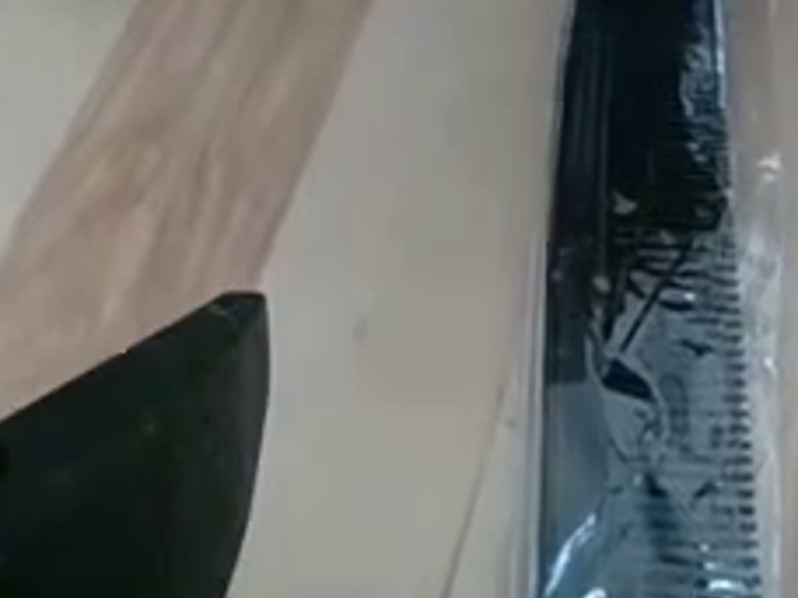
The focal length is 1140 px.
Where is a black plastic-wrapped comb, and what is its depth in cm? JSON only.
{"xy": [652, 564], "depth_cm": 15.5}
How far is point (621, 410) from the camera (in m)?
0.168
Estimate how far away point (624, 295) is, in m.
0.179
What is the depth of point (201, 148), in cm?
20.4
